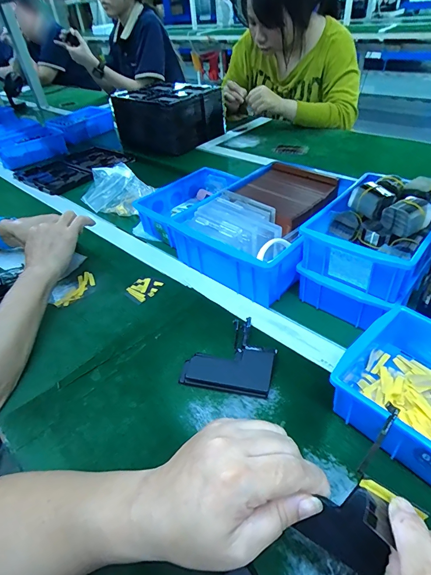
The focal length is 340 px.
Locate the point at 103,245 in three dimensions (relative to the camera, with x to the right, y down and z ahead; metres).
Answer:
(-0.218, -0.082, 0.662)

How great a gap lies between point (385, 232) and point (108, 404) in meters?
0.397

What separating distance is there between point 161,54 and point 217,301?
1.532 m

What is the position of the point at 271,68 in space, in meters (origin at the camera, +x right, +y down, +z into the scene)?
(0.195, -0.758, 1.177)

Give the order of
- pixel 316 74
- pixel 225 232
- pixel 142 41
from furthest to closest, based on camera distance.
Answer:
pixel 142 41 → pixel 316 74 → pixel 225 232

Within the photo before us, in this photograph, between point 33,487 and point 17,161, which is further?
point 17,161

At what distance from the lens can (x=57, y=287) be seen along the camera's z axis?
57.1cm

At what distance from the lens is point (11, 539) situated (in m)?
0.236

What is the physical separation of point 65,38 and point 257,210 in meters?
1.515

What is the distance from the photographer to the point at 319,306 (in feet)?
1.530

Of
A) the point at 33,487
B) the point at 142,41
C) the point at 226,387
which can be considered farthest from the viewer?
the point at 142,41

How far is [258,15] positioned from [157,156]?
49.8cm

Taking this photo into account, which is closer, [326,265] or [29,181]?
[326,265]

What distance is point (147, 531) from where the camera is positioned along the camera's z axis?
7.93 inches

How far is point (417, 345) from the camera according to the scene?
0.391 meters

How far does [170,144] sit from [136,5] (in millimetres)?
995

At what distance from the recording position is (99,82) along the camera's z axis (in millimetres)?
1608

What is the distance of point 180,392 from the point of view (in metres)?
0.393

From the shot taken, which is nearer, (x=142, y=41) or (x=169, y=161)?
(x=169, y=161)

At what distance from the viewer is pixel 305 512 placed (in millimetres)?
200

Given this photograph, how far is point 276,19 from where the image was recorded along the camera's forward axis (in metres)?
1.009

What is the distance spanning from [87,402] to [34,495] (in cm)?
13.9

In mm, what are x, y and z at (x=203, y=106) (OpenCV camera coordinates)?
(-36, -544, 1021)
